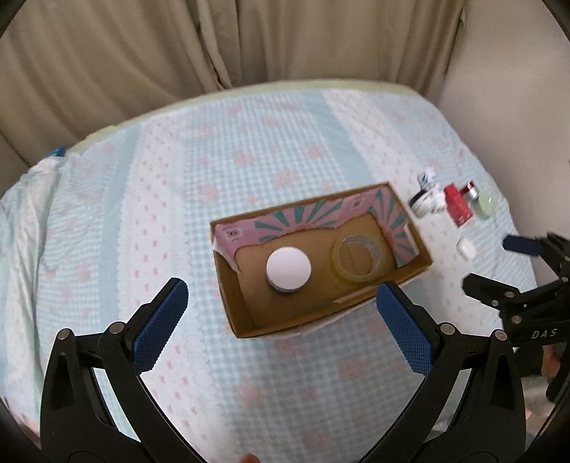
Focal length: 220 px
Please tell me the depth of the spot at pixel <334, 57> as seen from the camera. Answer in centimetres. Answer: 60.6cm
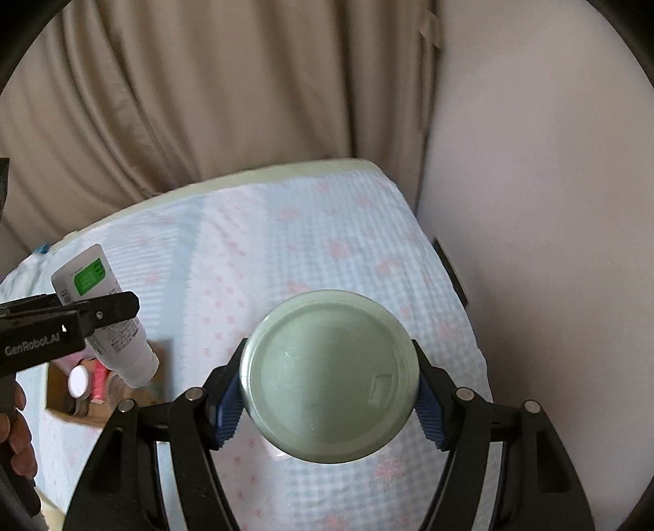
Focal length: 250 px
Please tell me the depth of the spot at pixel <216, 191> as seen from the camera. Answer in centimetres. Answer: 65.4cm
